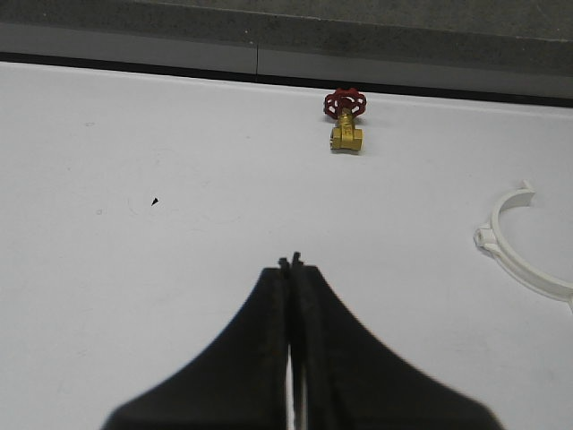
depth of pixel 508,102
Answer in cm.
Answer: 60.5 cm
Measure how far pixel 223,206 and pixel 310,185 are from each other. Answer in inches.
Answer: 3.8 in
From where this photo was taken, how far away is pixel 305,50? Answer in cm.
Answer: 55.9 cm
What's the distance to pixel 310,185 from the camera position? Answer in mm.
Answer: 468 mm
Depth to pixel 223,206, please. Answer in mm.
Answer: 438 mm
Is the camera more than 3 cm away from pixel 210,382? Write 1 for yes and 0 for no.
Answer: 1
